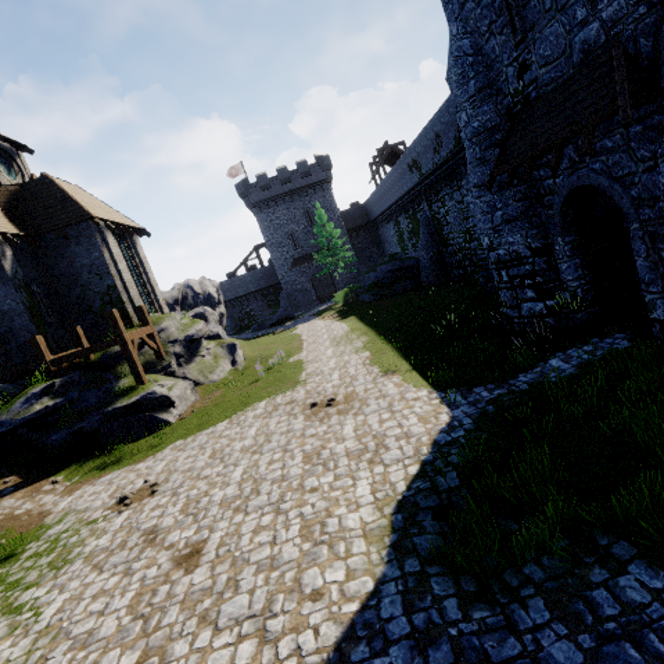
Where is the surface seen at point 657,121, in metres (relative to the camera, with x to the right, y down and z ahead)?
(6.22, -4.02, 7.78)

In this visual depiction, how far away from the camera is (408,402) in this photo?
11257mm

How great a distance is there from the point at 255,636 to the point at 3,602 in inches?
250

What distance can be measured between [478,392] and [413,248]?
110ft

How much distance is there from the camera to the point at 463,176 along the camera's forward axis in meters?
24.9

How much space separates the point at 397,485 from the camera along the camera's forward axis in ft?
25.8

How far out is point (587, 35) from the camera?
8705mm

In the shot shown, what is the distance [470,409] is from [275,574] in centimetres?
550

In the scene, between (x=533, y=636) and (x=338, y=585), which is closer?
(x=533, y=636)

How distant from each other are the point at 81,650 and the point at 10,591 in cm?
390

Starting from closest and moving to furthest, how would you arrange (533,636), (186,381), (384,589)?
(533,636) < (384,589) < (186,381)

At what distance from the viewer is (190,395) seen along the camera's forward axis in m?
20.5

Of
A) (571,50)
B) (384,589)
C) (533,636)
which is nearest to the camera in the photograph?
(533,636)

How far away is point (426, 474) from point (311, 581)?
2.72 meters

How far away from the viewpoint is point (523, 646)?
4421 mm

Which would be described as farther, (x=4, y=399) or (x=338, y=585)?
(x=4, y=399)

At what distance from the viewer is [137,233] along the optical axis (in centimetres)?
2826

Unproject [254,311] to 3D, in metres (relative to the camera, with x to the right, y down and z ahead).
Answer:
(-9.99, -2.86, 60.06)

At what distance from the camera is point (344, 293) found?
141 feet

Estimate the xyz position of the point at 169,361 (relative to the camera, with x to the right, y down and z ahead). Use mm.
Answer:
(-7515, 1330, 21799)

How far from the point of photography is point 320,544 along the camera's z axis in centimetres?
684

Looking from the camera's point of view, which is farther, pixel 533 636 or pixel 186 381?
pixel 186 381

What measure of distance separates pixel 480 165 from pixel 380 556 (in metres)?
12.4
